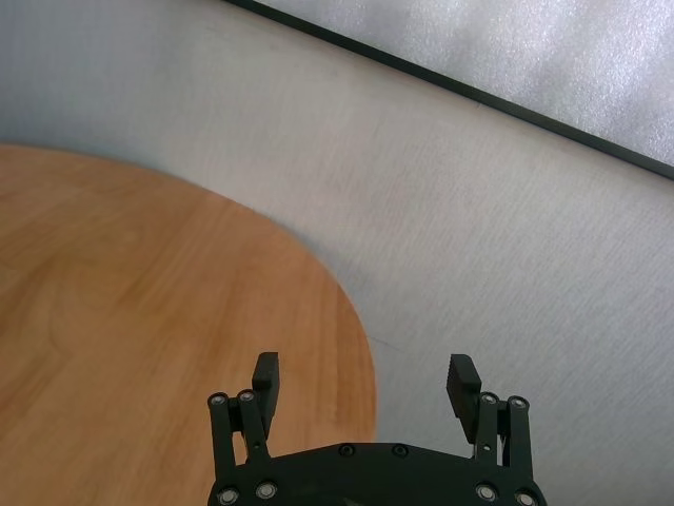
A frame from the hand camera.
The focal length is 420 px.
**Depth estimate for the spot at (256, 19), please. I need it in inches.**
Roughly 19.3in

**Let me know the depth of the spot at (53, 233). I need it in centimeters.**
Roughly 40.0cm

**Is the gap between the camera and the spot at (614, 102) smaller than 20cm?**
No

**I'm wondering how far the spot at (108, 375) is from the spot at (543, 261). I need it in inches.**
Roughly 19.0in

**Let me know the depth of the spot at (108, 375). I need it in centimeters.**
Roughly 28.9cm

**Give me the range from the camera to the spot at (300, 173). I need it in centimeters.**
Roughly 55.4cm

